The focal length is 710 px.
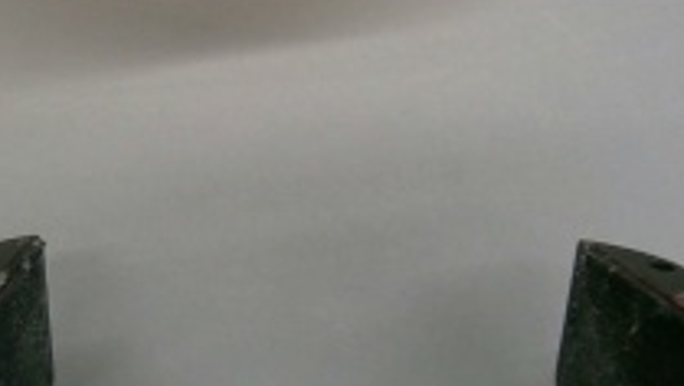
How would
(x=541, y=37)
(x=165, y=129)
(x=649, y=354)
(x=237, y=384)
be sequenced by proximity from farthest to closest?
(x=541, y=37) → (x=165, y=129) → (x=237, y=384) → (x=649, y=354)

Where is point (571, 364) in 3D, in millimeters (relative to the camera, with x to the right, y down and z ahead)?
(33, 25, 107)

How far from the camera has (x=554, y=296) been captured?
0.399 feet

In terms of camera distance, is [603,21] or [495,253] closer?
[495,253]

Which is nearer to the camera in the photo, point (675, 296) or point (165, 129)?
point (675, 296)

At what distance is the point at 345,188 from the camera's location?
4.97 inches

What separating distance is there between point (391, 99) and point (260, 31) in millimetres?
30

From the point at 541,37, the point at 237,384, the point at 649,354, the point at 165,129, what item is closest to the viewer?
the point at 649,354

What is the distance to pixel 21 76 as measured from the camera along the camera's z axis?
128mm

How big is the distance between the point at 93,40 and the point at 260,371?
0.240 feet

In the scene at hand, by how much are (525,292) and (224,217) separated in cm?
5.1

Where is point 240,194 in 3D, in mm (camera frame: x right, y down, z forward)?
(-18, 0, 123)

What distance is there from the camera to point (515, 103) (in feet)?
0.464

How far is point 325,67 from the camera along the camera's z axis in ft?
0.458

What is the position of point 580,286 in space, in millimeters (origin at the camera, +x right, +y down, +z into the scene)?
(29, 12, 94)

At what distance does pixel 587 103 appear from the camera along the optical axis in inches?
5.67

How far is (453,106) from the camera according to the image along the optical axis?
0.456 feet

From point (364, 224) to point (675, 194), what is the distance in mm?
56

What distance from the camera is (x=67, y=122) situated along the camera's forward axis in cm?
12.5

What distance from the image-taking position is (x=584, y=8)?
15.7 cm

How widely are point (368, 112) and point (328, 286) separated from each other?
0.119ft
